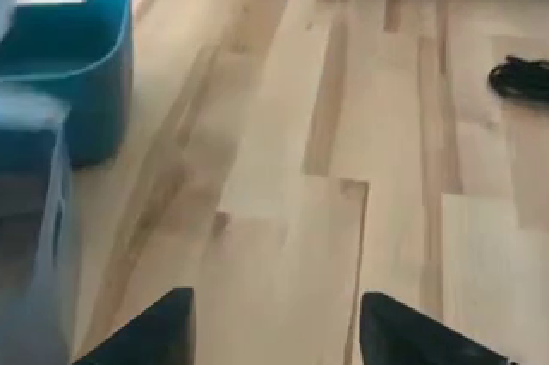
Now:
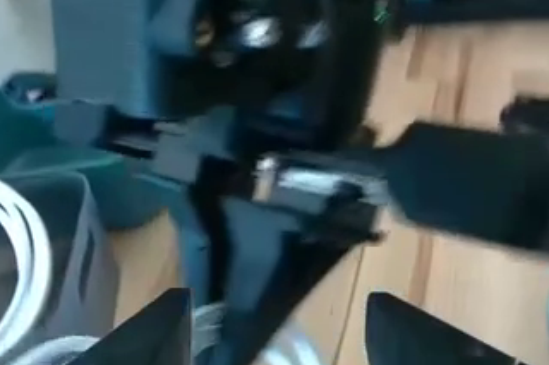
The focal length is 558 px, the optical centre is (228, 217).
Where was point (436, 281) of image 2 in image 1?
[451, 242]
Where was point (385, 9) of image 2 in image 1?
moved
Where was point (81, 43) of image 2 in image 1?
moved
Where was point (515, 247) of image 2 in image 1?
moved
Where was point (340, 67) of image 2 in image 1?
moved
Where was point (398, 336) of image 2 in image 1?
on the gripper
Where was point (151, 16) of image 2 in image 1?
out of view
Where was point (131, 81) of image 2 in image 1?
moved
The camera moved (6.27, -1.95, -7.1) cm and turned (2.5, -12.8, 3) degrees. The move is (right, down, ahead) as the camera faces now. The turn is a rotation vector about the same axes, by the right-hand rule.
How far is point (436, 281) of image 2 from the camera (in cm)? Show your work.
In image 1: (451, 242)
Lens distortion: small
With the camera's turn undone = (451, 242) rotated by (-2.5, 12.8, -3) degrees = (615, 255)
Disparity in x = 615 - 436 = 179 px
Pixels from centre = 615 - 228 = 387 px
Depth = (focal length * move right - pixels from centre * move ahead) / disparity = (558 * 6.27 - 387 * (-7.1)) / 179 = (3498.66 - (-2747.7)) / 179 = 6246.36 / 179 = 34.9 cm
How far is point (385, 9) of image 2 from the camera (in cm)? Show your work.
In image 1: it moved, so can't triangulate
Depth by eye: about 17.4 cm
